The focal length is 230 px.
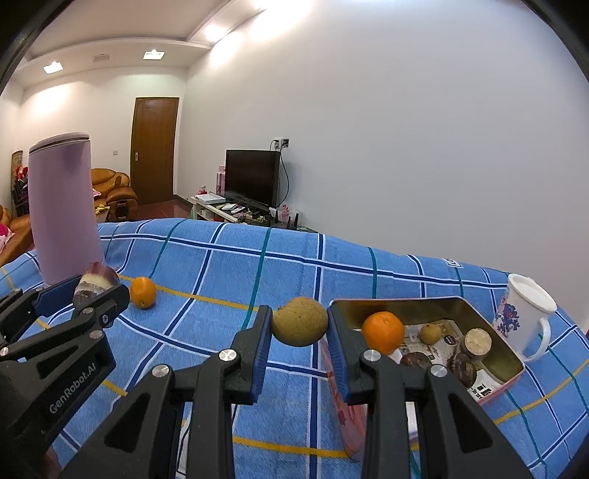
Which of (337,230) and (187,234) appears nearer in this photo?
(187,234)

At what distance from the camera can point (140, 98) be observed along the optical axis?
2.605 meters

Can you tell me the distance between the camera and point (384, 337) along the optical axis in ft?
0.661

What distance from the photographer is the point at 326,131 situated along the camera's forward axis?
139.7 cm

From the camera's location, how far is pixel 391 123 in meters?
1.073

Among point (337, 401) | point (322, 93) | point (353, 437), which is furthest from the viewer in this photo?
point (322, 93)

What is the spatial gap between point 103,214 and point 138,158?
2.353 metres

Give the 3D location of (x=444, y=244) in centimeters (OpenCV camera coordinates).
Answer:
(79.1, -5.1, 102.7)

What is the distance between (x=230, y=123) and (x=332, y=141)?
4.788 ft

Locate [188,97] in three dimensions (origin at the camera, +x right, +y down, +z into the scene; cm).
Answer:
(-193.5, -280.3, 299.7)

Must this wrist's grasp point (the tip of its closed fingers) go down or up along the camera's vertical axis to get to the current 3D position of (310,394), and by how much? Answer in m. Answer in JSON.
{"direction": "down", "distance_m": 0.083}

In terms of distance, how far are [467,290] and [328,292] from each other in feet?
0.753

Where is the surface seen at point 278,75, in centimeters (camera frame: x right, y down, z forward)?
(-16.6, -159.4, 156.1)

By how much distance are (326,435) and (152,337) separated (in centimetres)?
19.2

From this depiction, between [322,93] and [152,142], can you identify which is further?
[152,142]

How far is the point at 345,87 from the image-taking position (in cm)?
119.1

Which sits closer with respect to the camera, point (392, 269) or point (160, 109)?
point (392, 269)

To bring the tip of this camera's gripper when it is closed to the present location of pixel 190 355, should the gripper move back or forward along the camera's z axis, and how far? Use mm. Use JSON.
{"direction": "forward", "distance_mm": 56}

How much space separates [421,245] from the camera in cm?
112.7

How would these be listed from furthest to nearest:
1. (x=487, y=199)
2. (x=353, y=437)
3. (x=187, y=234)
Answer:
(x=487, y=199) > (x=187, y=234) > (x=353, y=437)

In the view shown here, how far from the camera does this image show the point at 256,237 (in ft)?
1.071

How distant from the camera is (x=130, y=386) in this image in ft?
0.428

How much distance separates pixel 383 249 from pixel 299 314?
51.72 inches

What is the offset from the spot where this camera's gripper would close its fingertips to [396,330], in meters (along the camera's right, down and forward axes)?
(0.100, 0.041, 0.075)

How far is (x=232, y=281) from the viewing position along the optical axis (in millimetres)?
286

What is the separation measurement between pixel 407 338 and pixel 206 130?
10.856 feet

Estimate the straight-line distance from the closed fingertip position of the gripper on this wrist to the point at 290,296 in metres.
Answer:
0.154
